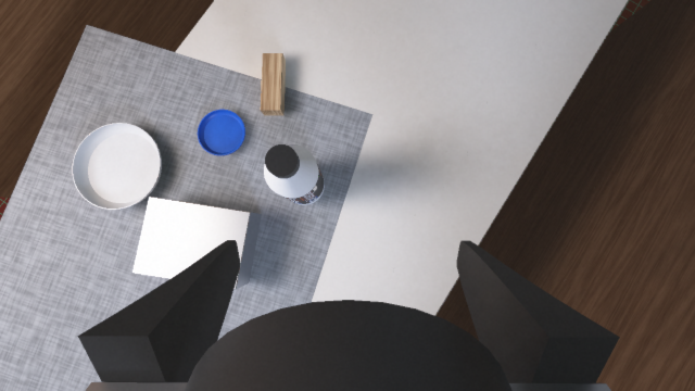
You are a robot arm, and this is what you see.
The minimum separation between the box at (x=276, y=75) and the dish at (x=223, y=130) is 0.029m.
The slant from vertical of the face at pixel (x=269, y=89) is 90 deg.
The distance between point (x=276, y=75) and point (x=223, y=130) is 0.107m.
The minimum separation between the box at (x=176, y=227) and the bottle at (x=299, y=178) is 0.042m.
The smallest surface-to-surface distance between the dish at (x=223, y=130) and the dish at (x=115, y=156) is 0.052m.
